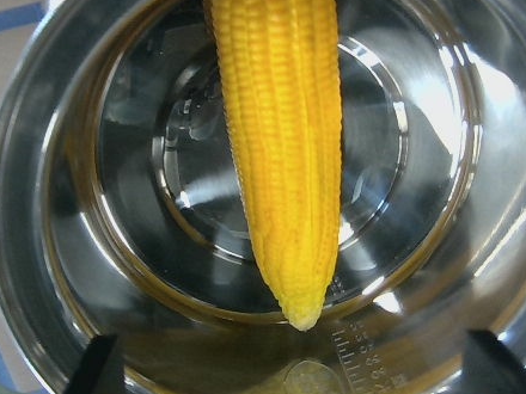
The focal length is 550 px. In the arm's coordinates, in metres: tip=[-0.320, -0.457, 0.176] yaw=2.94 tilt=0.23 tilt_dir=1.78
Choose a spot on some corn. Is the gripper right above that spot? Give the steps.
Corn: at (271, 7)
Where the gripper would land: (252, 209)
Offset right in the picture ≈ 0.007 m
Offset up in the picture ≈ 0.089 m
Picture right, in the arm's axes = (cos(yaw), sin(yaw)) = (cos(2.94), sin(2.94)) = (-0.980, 0.200)
Picture up, in the arm's axes = (-sin(yaw), cos(yaw)) = (-0.200, -0.980)
Move = offset right × picture right + offset up × picture up = 0.007 × (-0.980, 0.200) + 0.089 × (-0.200, -0.980) = (-0.025, -0.086) m
Target = tip + move = (-0.320, -0.457) + (-0.025, -0.086) = (-0.345, -0.543) m
Distance to move = √((-0.025)² + (-0.086)²) = 0.090 m
Lined up (within 0.02 m)? 0.090 ≥ 0.02, so no
